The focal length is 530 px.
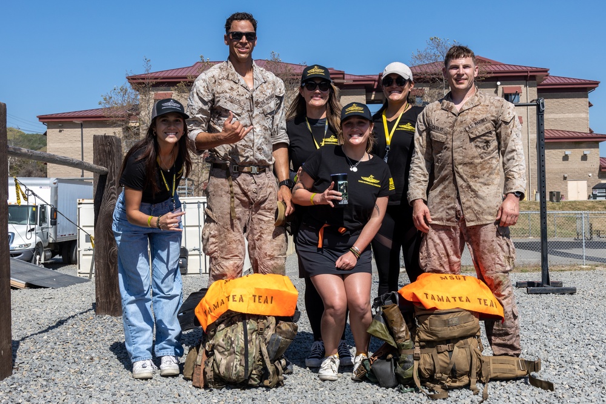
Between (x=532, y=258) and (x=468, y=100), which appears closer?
(x=468, y=100)

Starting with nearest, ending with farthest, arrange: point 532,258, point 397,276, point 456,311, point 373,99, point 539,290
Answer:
point 456,311
point 397,276
point 539,290
point 532,258
point 373,99

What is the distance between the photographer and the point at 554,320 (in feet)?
21.1

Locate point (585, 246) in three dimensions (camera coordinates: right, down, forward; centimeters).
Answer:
(980, 153, 1853)

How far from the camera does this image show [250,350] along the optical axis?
386cm

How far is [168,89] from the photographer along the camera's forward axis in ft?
117

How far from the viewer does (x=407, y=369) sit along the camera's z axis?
12.6 feet

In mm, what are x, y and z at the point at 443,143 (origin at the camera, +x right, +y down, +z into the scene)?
(1109, -458, 4207)

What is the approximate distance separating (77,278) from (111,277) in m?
5.65

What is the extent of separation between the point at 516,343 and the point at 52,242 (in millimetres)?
16266

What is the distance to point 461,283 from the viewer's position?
13.1 ft

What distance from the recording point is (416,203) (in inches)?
166

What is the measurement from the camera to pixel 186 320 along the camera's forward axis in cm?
449

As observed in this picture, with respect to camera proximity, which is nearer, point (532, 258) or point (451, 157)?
point (451, 157)

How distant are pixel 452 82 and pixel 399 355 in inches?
84.8

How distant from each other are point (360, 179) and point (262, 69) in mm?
1366

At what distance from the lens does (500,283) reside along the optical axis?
4113 millimetres

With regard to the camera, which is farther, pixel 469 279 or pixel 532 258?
pixel 532 258

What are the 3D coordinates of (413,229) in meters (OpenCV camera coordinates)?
(0.94, 0.23, 4.56)

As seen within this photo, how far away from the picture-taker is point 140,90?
3350cm

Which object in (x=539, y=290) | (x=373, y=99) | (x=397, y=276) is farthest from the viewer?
(x=373, y=99)

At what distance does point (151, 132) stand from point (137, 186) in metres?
0.47

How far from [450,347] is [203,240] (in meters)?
2.06
